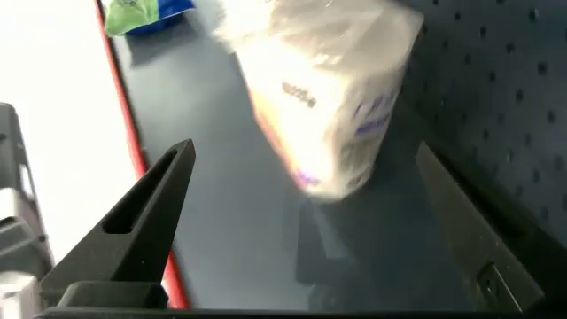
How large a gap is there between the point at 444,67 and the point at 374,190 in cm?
13.2

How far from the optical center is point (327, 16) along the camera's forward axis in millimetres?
160

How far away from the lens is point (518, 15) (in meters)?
0.196

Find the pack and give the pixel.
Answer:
(328, 97)

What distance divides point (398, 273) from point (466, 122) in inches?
6.05

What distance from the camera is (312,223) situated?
0.272 metres

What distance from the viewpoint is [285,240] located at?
266mm

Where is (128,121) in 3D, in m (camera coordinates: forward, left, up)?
(0.360, 0.189, 0.045)

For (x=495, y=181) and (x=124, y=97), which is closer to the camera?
(x=495, y=181)

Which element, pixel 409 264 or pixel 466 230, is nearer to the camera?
pixel 466 230

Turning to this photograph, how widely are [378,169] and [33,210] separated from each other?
487mm

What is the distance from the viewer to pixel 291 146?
24.3cm

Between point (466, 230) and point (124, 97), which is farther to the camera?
point (124, 97)

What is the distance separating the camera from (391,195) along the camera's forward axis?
28.0 centimetres

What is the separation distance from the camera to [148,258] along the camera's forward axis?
3.24 inches

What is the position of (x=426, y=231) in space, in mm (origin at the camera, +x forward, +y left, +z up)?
(258, -129, -66)

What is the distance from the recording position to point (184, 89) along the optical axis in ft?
1.252

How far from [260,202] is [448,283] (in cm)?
17.5
